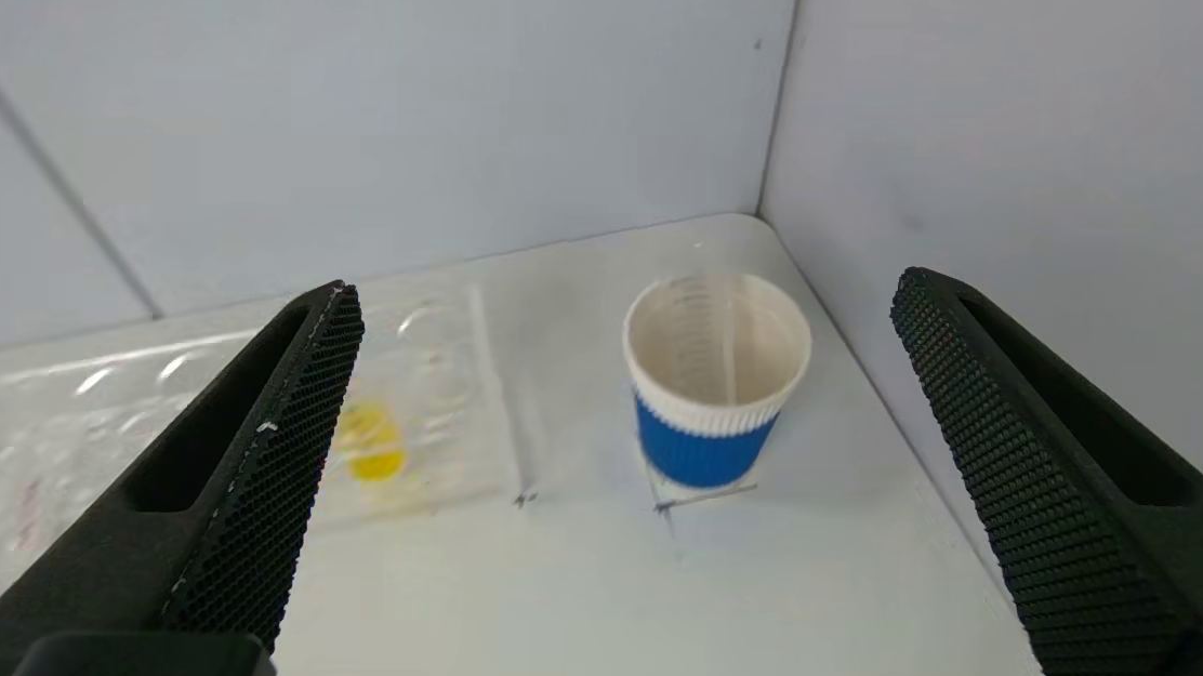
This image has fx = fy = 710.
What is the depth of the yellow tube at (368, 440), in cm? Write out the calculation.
True size ≈ 3.8 cm
Opposite edges: (357, 403), (381, 482)
Size in pixels = √((381 − 357)² + (482 − 403)²) = 83 px
Distance = focal length × true size / size in pixels = 710 × 3.8 / 83 = 32.5 cm
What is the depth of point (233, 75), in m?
0.34
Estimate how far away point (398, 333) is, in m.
0.42
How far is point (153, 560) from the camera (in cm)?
7.0
